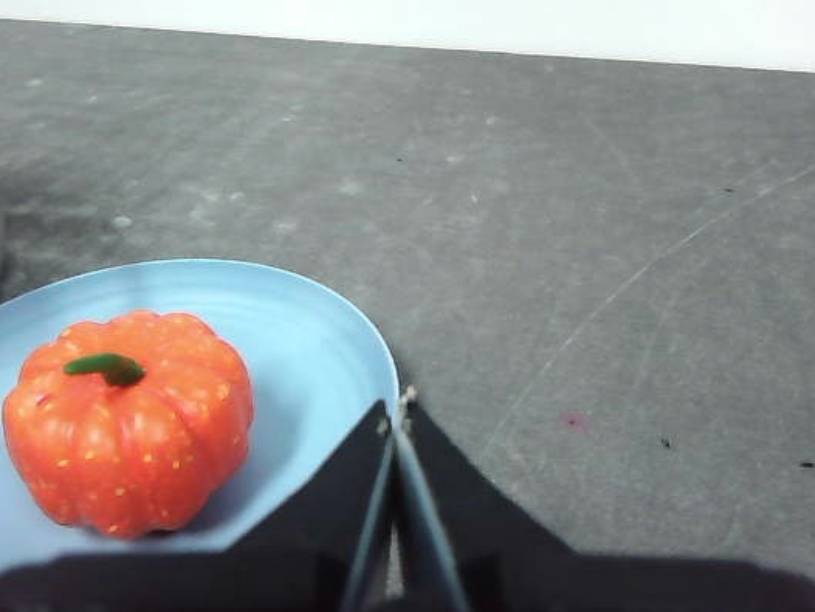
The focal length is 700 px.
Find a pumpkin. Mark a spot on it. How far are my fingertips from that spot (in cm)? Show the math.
Where the fingertips would meet: at (394, 417), depth ~ 13.4 cm
Pumpkin: at (129, 409), depth ~ 22.1 cm
Ahead = object depth - fingertip depth = 22.1 - 13.4 = 8.7 cm
Right of the fingertips ~ -8.4 cm
Down from the fingertips ~ 1.4 cm
Straight-line distance = sqrt(ahead**2 + right**2 + down**2) = sqrt(8.7**2 + (-8.4)**2 + 1.4**2) = 12.2 cm
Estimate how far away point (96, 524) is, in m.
0.227
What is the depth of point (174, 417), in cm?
22.3
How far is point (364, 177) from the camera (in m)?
0.486
